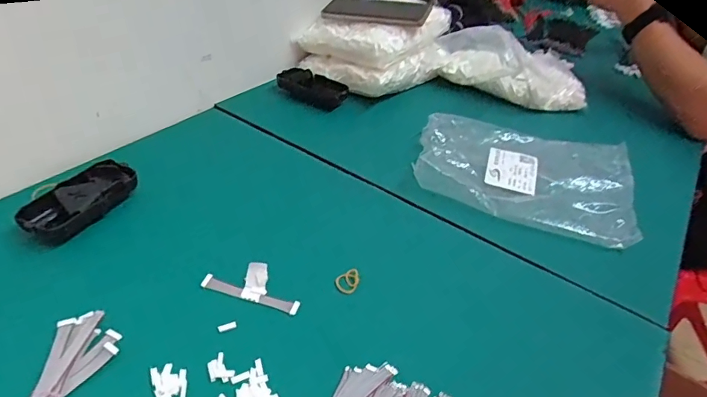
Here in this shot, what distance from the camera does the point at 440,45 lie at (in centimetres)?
78.6

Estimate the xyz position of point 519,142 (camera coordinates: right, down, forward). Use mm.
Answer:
(233, -79, 642)

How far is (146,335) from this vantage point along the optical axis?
0.359 meters

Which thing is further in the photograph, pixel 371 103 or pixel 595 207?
pixel 371 103

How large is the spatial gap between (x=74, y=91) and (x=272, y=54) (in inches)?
10.76

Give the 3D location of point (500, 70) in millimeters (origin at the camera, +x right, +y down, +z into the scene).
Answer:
(232, -202, 721)

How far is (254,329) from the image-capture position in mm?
378

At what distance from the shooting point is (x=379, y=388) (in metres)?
0.331

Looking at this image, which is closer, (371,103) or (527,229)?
(527,229)

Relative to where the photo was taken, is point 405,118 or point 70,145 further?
point 405,118

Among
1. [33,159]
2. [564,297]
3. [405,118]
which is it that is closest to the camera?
[564,297]

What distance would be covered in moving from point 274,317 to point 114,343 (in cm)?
12.2

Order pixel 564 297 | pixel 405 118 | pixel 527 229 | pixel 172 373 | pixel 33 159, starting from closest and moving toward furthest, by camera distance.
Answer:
pixel 172 373 → pixel 564 297 → pixel 527 229 → pixel 33 159 → pixel 405 118

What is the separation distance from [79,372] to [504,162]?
50.0 centimetres

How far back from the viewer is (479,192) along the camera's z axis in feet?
1.694

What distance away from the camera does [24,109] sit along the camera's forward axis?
22.44 inches

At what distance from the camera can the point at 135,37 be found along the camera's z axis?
0.606m

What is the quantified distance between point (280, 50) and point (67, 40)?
0.285m

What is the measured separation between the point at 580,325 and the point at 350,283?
24.4cm

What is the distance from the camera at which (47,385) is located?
320mm

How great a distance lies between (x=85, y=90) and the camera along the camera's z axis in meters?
0.600

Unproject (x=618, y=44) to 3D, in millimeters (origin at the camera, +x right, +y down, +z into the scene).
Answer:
(512, -299, 886)

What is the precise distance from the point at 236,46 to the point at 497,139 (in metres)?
0.387
